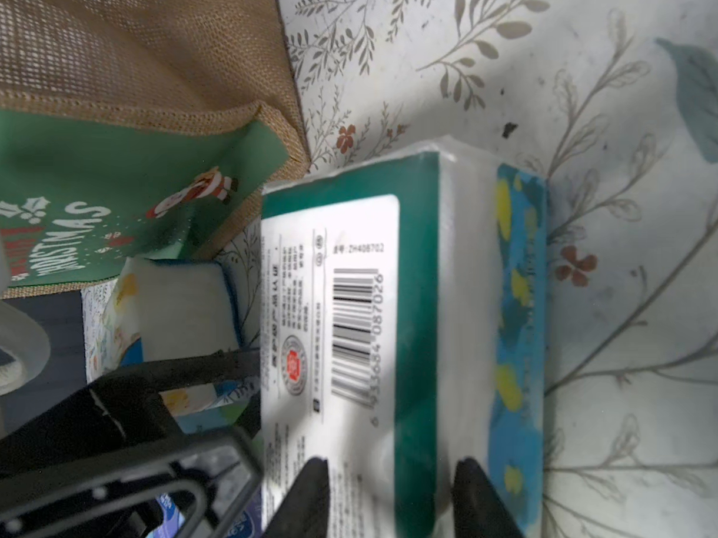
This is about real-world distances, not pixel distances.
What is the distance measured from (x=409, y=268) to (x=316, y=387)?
0.044 m

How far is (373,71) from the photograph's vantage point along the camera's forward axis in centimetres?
18.6

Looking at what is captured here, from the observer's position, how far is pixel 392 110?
0.176 metres

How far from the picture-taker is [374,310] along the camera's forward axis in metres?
0.095

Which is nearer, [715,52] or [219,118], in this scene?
[715,52]

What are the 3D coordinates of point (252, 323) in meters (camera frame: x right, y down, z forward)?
(-0.071, 0.034, 0.280)

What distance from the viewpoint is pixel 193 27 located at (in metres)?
0.227

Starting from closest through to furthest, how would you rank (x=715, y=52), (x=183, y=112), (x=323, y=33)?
(x=715, y=52) < (x=183, y=112) < (x=323, y=33)

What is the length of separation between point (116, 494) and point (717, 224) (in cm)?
16.8

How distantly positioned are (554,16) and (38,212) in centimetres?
24.8

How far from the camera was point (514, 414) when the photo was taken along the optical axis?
103mm

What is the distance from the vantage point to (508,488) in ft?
0.335

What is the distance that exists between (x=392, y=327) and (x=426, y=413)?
0.019 metres

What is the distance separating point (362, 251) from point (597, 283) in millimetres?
72

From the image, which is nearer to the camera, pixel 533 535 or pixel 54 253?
pixel 533 535

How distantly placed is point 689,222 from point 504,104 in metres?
0.068

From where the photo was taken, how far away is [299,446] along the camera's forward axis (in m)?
0.117

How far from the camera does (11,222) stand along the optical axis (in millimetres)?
215

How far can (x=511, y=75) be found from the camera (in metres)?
0.132

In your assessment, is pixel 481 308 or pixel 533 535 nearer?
pixel 481 308

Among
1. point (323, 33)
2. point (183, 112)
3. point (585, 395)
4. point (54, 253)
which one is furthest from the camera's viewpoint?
point (54, 253)

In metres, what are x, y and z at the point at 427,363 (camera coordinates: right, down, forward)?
(0.015, 0.019, 0.084)

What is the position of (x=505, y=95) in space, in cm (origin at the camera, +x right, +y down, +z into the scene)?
(5.2, -5.7, 13.4)
